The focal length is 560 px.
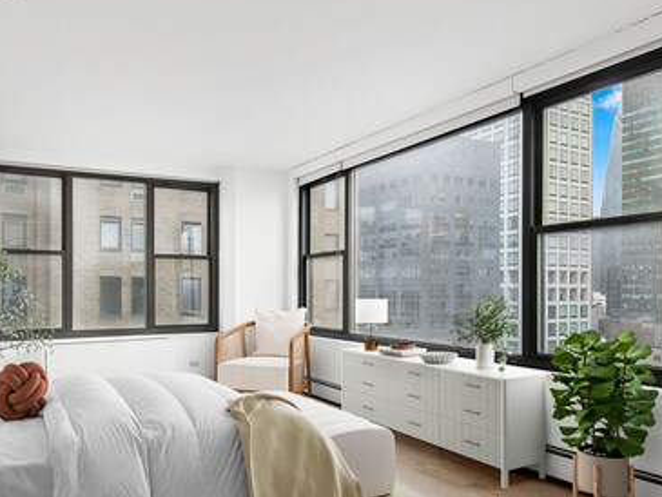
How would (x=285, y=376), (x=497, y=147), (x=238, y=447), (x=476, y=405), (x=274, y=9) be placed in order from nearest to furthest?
1. (x=238, y=447)
2. (x=274, y=9)
3. (x=476, y=405)
4. (x=497, y=147)
5. (x=285, y=376)

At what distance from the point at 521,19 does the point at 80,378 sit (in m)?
3.09

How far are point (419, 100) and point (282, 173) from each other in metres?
2.66

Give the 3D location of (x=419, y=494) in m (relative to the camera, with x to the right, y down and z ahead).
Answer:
(0.52, 1.46, 3.28)

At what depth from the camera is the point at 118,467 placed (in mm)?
2055

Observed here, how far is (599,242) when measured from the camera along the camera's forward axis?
3.70 meters

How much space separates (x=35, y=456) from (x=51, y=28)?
234 cm

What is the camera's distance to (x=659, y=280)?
11.0ft

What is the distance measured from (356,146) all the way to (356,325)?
1.82m

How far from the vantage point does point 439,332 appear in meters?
4.84

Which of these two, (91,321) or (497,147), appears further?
(91,321)

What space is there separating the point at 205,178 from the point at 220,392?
404cm

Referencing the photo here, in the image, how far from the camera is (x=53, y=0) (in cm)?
283

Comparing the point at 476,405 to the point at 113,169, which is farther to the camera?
the point at 113,169

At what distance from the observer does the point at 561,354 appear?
328 cm

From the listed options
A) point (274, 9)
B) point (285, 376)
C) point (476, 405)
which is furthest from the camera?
point (285, 376)

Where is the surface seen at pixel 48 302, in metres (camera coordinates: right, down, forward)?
(-2.98, 0.56, 5.61)

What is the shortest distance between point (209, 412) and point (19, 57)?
8.44ft

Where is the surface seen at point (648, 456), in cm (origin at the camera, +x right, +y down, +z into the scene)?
(171, 114, 316)

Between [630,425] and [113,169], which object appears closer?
[630,425]

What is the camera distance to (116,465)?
2.05 meters

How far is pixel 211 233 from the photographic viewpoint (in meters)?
6.64

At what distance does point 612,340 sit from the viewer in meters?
3.53
